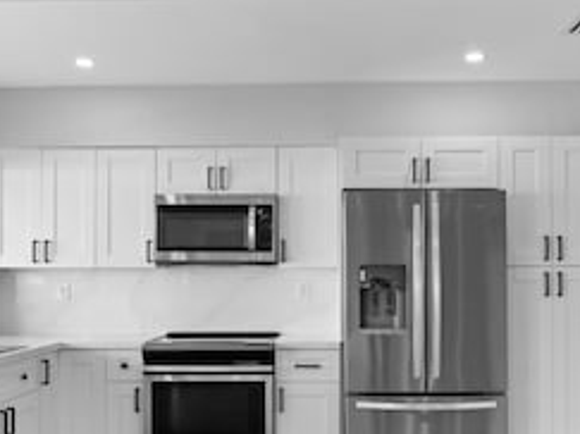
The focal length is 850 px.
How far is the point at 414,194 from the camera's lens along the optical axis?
4781 millimetres

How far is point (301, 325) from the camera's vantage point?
547cm

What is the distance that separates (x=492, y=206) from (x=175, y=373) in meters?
2.04

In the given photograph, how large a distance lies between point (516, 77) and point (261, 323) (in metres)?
2.20

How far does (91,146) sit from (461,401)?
8.94ft

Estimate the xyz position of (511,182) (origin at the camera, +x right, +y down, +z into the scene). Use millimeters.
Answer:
(1305, -199, 4961)

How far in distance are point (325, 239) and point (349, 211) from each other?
58 cm

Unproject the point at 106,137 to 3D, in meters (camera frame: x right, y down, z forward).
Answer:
(-1.15, -0.49, 5.35)

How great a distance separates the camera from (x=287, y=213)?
5348mm

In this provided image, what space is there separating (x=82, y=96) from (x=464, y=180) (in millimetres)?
2421

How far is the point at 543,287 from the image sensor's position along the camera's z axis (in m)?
4.92

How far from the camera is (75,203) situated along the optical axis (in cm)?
534

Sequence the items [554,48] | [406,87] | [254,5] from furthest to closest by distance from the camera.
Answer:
[406,87]
[554,48]
[254,5]

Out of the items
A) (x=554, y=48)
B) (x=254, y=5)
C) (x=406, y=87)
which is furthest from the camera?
(x=406, y=87)

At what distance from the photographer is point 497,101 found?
5225 millimetres

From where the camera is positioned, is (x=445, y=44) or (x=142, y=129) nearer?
(x=445, y=44)

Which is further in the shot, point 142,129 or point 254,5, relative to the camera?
point 142,129

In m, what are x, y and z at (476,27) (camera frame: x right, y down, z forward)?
(0.88, -0.89, 4.04)

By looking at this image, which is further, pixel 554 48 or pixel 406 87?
pixel 406 87

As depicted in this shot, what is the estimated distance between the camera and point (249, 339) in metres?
5.17

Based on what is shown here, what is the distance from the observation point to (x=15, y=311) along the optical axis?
5573 millimetres

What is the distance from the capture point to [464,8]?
3742 millimetres

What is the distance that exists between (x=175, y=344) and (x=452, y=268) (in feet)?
5.39
